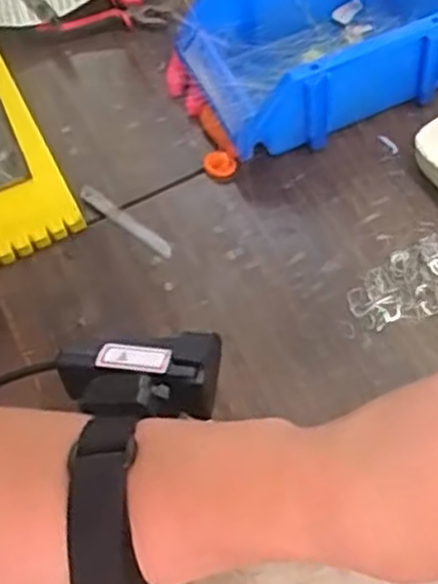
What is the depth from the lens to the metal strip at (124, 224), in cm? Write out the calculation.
Edges: (80, 190), (171, 254)
True size across the view ≈ 7.2 cm
Apparent size = √((171 - 80)² + (254 - 190)²) = 111 px
Focal length ≈ 770 px
Depth = focal length · true size / apparent size = 770 · 7.2 / 111 = 49.9 cm
